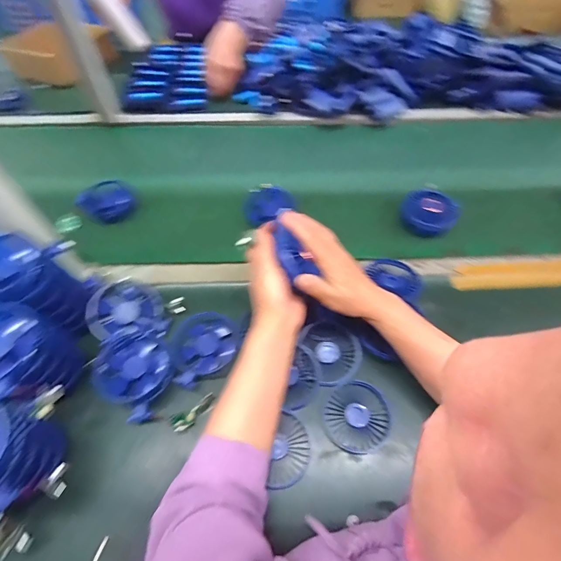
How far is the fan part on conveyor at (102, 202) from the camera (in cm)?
64.0
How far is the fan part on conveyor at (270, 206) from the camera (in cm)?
64.9
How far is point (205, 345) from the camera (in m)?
0.464
